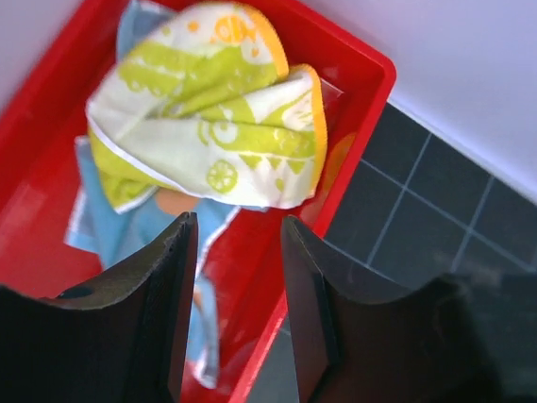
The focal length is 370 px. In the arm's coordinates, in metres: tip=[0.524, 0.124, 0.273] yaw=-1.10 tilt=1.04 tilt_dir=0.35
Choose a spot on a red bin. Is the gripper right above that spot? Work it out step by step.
Red bin: pixel (360, 63)
Where the gripper would land: (194, 232)
Error right in the image ≈ 0.164 m
Error up in the image ≈ 0.175 m
Image right, in the arm's axes = (cos(yaw), sin(yaw)) = (cos(-1.10), sin(-1.10)) = (0.454, -0.891)
Image up, in the arm's axes = (-sin(yaw), cos(yaw)) = (0.891, 0.454)
Move = error right × image right + error up × image up = 0.164 × (0.454, -0.891) + 0.175 × (0.891, 0.454) = (0.230, -0.067) m
Goal = tip + move = (0.524, 0.124) + (0.230, -0.067) = (0.754, 0.057) m
Distance to move = √(0.230² + (-0.067)²) = 0.240 m
Lined up (within 0.02 m)? 0.240 ≥ 0.02, so no
